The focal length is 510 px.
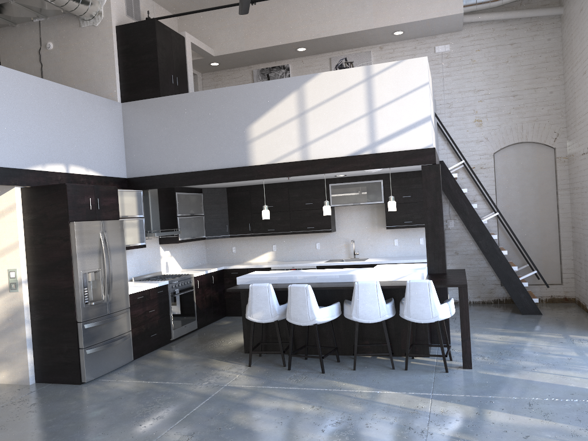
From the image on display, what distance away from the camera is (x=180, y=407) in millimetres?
4628

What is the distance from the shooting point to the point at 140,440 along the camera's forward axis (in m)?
3.97

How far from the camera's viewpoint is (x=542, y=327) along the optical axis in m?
6.76

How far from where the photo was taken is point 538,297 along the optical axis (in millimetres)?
8359

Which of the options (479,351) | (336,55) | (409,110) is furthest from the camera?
(336,55)

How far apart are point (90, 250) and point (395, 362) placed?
361 cm

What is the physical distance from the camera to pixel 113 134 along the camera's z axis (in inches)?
286

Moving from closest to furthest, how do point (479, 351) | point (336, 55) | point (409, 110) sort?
point (479, 351) < point (409, 110) < point (336, 55)

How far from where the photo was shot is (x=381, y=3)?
8127 millimetres

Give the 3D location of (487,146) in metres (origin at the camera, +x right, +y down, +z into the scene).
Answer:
(3.23, -1.36, 8.50)

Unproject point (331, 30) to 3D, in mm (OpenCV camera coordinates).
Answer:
(619, -3255, 8385)

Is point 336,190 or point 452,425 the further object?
point 336,190

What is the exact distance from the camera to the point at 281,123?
6727 mm

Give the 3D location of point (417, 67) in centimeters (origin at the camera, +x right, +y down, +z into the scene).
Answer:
(149, -195, 617)

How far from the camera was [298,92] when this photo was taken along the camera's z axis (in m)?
6.64

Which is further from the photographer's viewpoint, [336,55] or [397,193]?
[336,55]

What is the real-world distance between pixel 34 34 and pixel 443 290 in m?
7.10

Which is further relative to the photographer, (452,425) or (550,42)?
(550,42)

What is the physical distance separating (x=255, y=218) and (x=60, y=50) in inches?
159

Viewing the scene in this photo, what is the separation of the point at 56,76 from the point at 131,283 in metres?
3.43

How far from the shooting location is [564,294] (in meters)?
8.24

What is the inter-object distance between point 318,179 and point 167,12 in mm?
3957

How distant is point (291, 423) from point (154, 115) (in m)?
4.93
